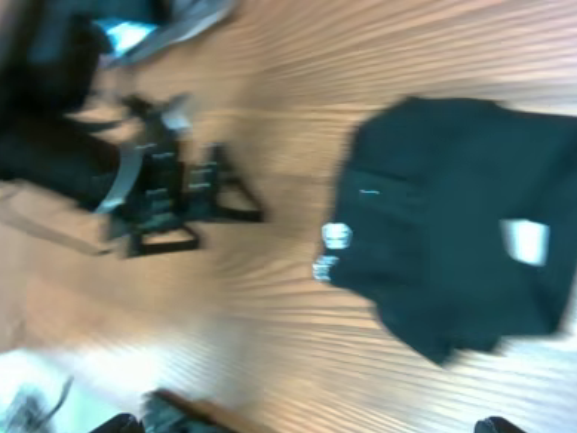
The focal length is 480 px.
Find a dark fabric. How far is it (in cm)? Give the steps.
Position in the image: (462, 163)
Opposite edges: (431, 359), (486, 101)
Size in pixels = sqrt((486 - 431)^2 + (359 - 101)^2) = 264 px
True size ≈ 20.1 cm
Depth = focal length * true size / size in pixels = 480 * 20.1 / 264 = 36.5 cm
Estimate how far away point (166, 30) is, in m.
0.57
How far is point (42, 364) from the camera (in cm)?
84.1
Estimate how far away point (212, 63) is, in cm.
59.0
